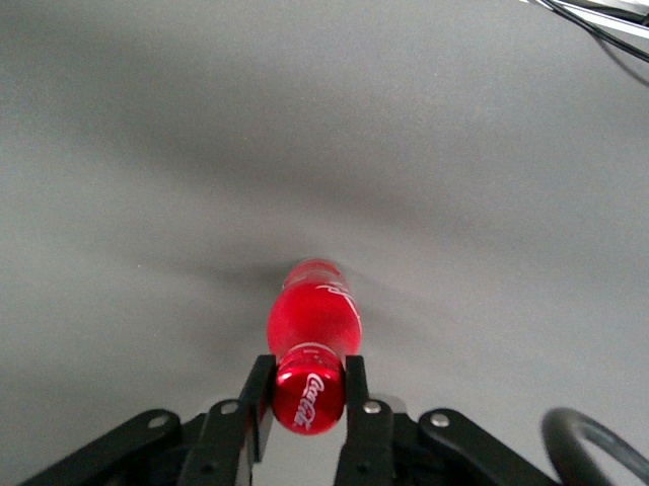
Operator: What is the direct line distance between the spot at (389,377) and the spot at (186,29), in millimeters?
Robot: 313 millimeters
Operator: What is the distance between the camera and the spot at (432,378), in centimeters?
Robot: 32.1 centimeters
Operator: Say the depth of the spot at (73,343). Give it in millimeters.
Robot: 308 millimeters
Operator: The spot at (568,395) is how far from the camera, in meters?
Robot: 0.326 meters
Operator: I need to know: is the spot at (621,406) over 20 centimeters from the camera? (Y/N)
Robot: Y
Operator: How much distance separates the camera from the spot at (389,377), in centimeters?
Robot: 31.9 centimeters
